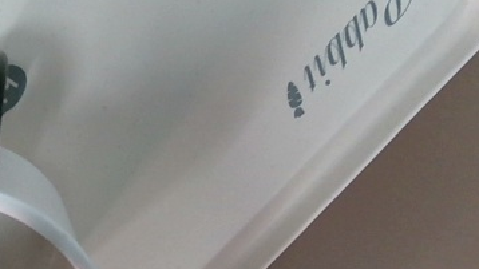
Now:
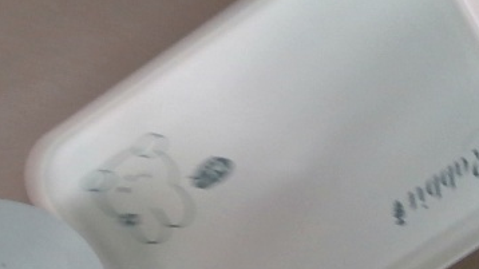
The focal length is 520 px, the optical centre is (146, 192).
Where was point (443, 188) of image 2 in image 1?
[348, 51]
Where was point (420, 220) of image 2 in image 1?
[325, 103]
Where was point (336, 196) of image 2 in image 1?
[201, 92]
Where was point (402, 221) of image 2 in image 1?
[300, 110]
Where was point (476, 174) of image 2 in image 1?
[390, 21]
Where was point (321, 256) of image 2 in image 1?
[196, 186]
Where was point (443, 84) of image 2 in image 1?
out of view
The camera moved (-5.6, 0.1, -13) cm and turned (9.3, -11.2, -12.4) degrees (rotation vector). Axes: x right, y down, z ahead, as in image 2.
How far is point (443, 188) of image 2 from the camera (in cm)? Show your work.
Same point in image 1: (348, 51)
Lens distortion: small
Corrected for the turn = (348, 51) rotated by (-9.3, 11.2, 12.4) degrees = (488, 189)
Disparity in x = 488 − 443 = 45 px
Pixels from centre = 488 − 146 = 342 px
Depth = (focal length × move right − pixels from centre × move ahead) / disparity = (520 × (-5.6) − 342 × (-13)) / 45 = (-2912 − (-4446)) / 45 = 1534 / 45 = 34.1 cm
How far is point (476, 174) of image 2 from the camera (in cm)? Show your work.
Same point in image 1: (390, 21)
Lens distortion: small
Corrected for the turn = (390, 21) rotated by (-9.3, 11.2, 12.4) degrees = (543, 167)
Disparity in x = 543 − 476 = 67 px
Pixels from centre = 543 − 146 = 397 px
Depth = (focal length × move right − pixels from centre × move ahead) / disparity = (520 × (-5.6) − 397 × (-13)) / 67 = (-2912 − (-5161)) / 67 = 2249 / 67 = 33.6 cm
